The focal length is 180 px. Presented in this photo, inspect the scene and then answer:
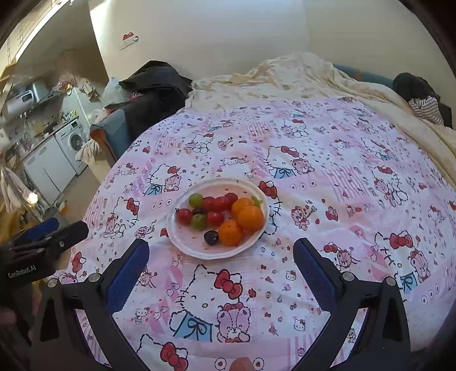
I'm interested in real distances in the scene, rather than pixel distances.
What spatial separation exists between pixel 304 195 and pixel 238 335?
273 mm

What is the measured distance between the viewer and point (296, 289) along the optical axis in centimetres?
20.1

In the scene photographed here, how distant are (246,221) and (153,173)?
1.093 feet

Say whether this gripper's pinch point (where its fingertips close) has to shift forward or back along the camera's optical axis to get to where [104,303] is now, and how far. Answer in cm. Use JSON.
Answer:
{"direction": "back", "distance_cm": 7.6}

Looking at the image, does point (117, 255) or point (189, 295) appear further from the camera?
point (117, 255)

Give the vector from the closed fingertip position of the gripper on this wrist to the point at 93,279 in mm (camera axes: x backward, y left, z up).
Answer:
(68, 64, -8)

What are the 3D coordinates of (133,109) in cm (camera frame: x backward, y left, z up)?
(-67.8, 40.2, 36.8)

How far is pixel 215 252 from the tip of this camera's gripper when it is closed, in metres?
0.170

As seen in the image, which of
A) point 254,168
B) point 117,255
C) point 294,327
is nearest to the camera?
point 294,327

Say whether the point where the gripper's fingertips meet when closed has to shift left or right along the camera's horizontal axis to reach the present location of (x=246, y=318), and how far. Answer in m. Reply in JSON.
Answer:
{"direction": "right", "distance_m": 0.033}

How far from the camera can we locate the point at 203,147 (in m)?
0.562

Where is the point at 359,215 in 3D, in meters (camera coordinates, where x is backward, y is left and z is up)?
(-0.246, -0.256, -0.047)

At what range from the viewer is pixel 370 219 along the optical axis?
23.0cm

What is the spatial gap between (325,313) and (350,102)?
0.934 metres

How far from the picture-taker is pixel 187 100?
1.012 metres

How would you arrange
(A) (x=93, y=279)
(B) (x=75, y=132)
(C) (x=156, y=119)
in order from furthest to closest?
1. (B) (x=75, y=132)
2. (C) (x=156, y=119)
3. (A) (x=93, y=279)

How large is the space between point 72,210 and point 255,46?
245.9 cm

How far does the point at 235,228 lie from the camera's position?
0.285m

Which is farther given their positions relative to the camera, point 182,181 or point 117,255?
point 182,181

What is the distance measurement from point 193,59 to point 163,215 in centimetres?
151.2

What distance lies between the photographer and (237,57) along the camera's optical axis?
124.2 cm

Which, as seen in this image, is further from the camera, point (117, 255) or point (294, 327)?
point (117, 255)

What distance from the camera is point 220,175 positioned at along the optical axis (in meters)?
0.428

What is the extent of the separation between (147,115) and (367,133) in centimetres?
99.3

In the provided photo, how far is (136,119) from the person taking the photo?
68.9 cm

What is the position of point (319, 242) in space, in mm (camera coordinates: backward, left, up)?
(-242, -158, -85)

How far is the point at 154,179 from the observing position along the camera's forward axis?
1.546 ft
